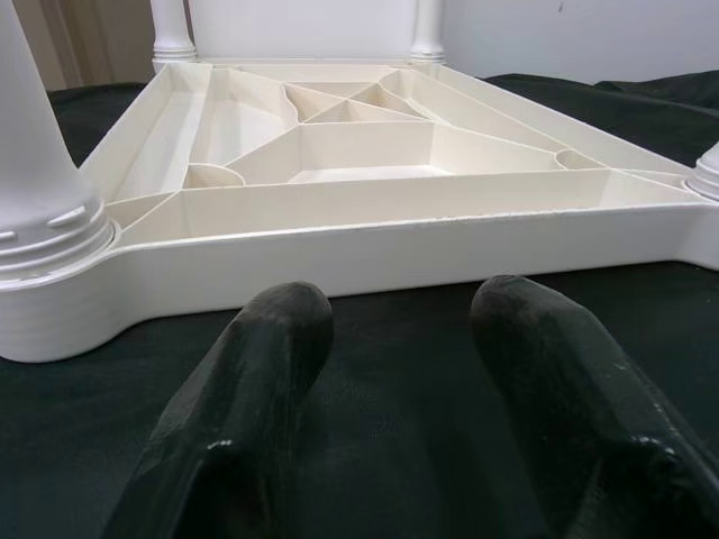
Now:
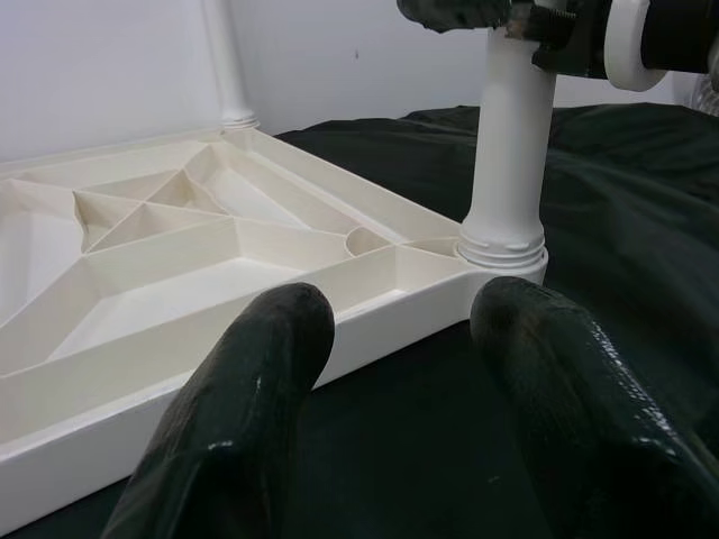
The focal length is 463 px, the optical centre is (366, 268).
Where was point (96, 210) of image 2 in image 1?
[303, 99]
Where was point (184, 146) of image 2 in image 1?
[375, 68]
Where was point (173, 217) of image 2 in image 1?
[372, 115]
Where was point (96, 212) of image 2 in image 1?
[304, 100]
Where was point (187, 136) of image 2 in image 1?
[377, 61]
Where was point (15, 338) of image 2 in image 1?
[249, 168]
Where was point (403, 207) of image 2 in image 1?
[615, 142]
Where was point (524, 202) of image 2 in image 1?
out of view
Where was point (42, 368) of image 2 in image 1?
[280, 187]
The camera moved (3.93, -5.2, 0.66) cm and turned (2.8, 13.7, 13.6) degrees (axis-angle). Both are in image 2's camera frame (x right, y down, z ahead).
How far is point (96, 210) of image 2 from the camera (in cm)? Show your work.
Same point in image 1: (303, 99)
Lens distortion: small
Without the rotation = (303, 99) rotated by (-2.8, -13.7, -13.6) degrees = (148, 147)
Shift in y = 147 − 210 = -63 px
Pixels from centre = 147 − 268 = -121 px
Depth = (focal length × move down − pixels from centre × move ahead) / shift = (463 × (-5.2) − (-121) × 0.66) / (-63) = (-2407.6 − (-79.86)) / (-63) = -2327.74 / (-63) = 36.9 cm
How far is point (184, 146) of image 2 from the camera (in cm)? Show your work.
Same point in image 1: (375, 68)
Lens distortion: small
Without the rotation = (375, 68) rotated by (-2.8, -13.7, -13.6) degrees = (218, 104)
Shift in y = 104 − 146 = -42 px
Pixels from centre = 104 − 268 = -164 px
Depth = (focal length × move down − pixels from centre × move ahead) / shift = (463 × (-5.2) − (-164) × 0.66) / (-42) = (-2407.6 − (-108.24)) / (-42) = -2299.36 / (-42) = 54.7 cm
